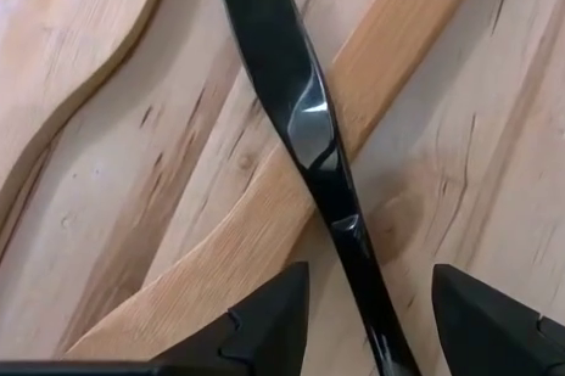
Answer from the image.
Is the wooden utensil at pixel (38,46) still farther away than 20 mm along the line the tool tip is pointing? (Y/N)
Y
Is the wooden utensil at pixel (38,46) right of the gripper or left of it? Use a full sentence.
To bring the tool in line with the wooden utensil at pixel (38,46), nudge it left.
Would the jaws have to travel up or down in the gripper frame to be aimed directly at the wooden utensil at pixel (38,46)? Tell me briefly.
It's up in the gripper's frame.
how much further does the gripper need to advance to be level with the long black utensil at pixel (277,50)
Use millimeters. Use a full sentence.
Measured along the approach axis, the fingertips are short of the long black utensil at pixel (277,50) by 33 mm.
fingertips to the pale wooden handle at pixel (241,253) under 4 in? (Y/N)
Y
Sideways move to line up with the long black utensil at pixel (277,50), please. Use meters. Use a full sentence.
Seen from the wrist camera, the long black utensil at pixel (277,50) is offset from the fingertips by 0.028 m to the left.
